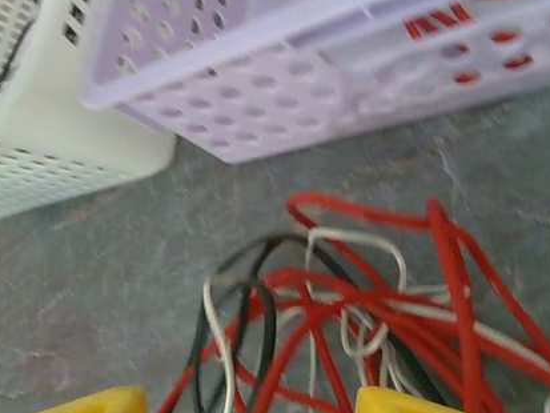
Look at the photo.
1. dist the surface at 316,104 to the surface at 385,177 in mm?
40 millimetres
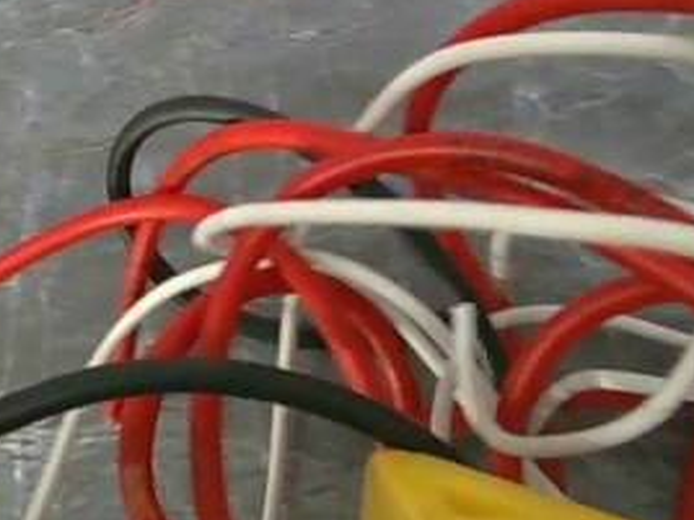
2. dist the surface at 182,438 to the surface at 40,363 in mm?
26 millimetres
